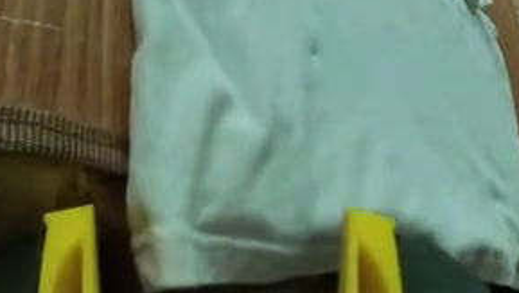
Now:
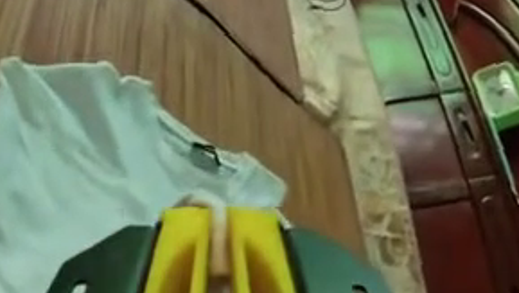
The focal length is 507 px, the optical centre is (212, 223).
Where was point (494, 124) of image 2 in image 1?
out of view
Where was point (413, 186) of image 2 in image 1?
out of view
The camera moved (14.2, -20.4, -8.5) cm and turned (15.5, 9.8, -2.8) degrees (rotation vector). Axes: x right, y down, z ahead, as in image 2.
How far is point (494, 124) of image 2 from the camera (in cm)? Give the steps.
In image 1: out of view, so can't triangulate
Estimated depth ≈ 150.9 cm
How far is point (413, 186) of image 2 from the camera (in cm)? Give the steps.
In image 1: out of view, so can't triangulate
Estimated depth ≈ 147.5 cm
